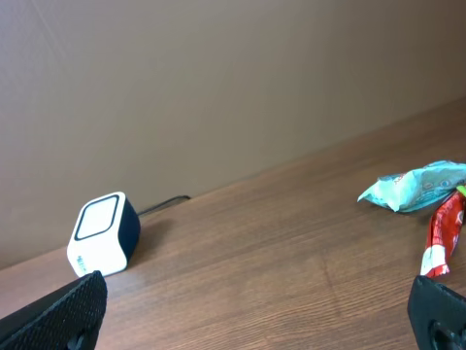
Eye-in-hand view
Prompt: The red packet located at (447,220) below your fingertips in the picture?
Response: No.

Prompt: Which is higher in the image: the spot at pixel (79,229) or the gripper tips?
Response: In the image, the spot at pixel (79,229) appears higher than the gripper tips.

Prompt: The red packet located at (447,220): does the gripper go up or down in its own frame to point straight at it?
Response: To aim directly at the red packet located at (447,220), the end effector must shift, in its own frame, down.

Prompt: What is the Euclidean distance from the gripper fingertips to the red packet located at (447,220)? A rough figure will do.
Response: The distance separating the red packet located at (447,220) from the fingertips is 31 cm.

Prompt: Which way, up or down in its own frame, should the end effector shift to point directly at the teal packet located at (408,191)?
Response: For pointing at the teal packet located at (408,191), the required vertical shift in the gripper's frame is down.

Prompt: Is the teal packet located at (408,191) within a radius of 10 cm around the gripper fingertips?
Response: no

